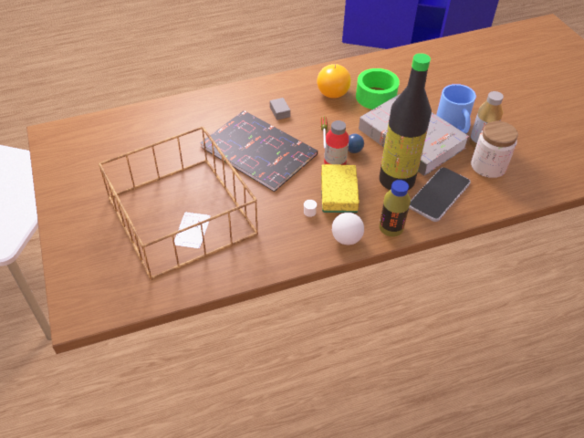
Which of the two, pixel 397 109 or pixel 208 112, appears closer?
pixel 397 109

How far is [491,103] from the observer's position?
1319 mm

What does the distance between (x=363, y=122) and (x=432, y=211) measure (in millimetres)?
276

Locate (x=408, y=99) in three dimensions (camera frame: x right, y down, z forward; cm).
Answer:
(21.3, -21.8, 115.6)

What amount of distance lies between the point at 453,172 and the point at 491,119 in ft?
0.435

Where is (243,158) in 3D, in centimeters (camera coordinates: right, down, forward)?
(-10.6, -13.2, 135.4)

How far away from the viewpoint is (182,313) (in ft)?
3.669

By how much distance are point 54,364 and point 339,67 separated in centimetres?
134.2

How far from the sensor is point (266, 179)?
4.307 feet

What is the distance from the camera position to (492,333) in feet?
7.013

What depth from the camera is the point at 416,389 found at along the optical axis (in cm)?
199.8

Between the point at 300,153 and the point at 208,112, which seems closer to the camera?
the point at 300,153

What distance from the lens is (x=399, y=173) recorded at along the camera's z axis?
1.272 meters

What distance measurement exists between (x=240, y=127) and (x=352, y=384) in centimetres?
98.9

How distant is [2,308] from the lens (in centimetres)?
215.5

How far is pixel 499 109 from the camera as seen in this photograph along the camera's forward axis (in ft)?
4.357

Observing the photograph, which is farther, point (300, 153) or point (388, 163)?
point (300, 153)
